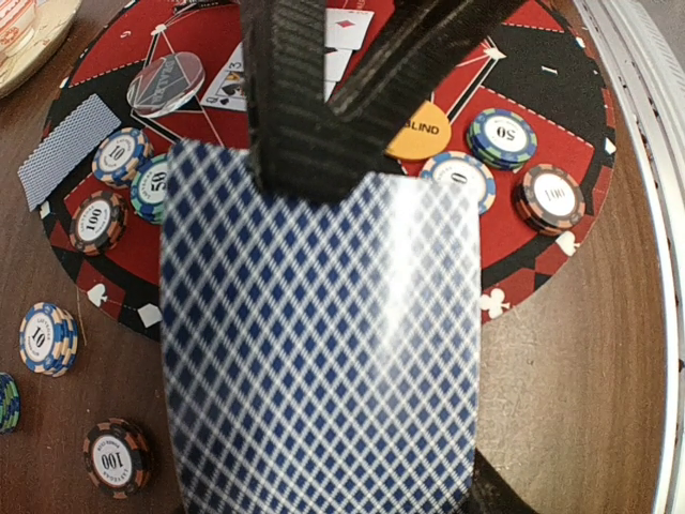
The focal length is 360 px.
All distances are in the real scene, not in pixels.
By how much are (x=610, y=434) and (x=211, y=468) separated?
7.54 inches

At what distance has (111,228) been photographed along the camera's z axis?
0.17 metres

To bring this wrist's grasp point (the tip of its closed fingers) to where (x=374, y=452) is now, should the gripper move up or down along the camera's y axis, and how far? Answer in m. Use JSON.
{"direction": "up", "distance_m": 0.018}

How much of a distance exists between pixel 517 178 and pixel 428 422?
16.5cm

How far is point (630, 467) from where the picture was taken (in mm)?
135

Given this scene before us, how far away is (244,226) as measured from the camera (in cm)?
5.6

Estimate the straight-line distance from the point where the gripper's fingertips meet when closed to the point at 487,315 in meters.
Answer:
0.10

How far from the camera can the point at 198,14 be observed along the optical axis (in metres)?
0.25

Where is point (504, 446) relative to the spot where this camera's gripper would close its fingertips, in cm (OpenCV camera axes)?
(7.1, 3.1, 5.2)

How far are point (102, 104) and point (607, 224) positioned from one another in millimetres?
365

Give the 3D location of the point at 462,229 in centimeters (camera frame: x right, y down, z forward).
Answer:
(2.2, -0.8, 6.9)

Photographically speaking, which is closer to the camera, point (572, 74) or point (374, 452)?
point (374, 452)

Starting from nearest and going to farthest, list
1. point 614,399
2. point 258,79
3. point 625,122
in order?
point 258,79
point 614,399
point 625,122

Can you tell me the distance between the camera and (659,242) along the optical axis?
175 mm

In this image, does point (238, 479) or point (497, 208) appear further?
point (497, 208)

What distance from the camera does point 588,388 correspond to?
0.495 feet

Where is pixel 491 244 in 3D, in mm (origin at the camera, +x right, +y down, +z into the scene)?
(71, -12, 174)

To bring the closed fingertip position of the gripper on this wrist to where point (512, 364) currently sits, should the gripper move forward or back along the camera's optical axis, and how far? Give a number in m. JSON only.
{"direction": "forward", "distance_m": 0.064}

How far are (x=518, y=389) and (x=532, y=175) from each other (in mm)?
113

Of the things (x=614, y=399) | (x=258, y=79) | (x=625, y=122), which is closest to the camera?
(x=258, y=79)

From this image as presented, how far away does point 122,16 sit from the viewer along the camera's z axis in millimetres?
264

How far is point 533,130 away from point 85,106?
33.3 cm

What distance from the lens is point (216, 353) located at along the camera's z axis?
0.05 meters

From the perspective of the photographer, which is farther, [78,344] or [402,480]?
[78,344]

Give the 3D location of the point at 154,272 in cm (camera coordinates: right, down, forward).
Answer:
(-10.5, 0.3, 17.3)

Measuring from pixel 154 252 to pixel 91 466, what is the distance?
4.79 inches

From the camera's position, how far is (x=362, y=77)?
62 millimetres
